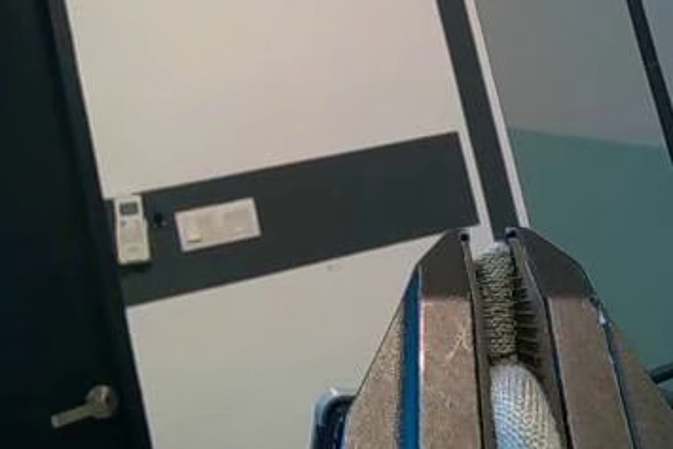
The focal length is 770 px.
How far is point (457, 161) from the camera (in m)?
1.613
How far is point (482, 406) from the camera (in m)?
0.074
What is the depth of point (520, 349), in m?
0.083
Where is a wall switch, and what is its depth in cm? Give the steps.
Position in the image: (217, 224)
Endpoints: (179, 232), (257, 216)
Size in the image = sqrt((257 - 179)^2 + (232 - 216)^2) = 80 px
Physical size ≈ 14.9 cm
Depth = focal length * physical size / size in the image = 770 * 14.9 / 80 = 143.4 cm
